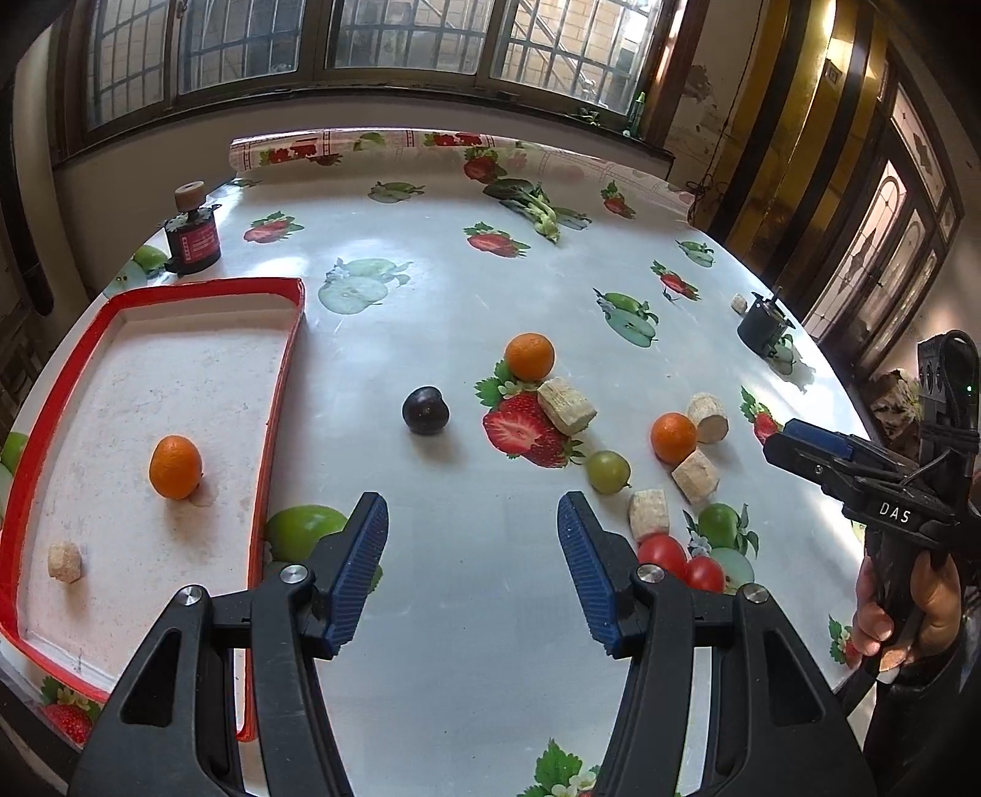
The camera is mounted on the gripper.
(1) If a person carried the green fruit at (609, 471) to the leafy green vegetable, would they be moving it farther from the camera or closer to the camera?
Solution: Farther
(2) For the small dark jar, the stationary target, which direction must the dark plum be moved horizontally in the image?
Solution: Left
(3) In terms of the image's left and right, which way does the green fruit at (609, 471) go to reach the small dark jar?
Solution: Left
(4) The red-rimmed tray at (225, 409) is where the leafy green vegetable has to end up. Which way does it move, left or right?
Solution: Left
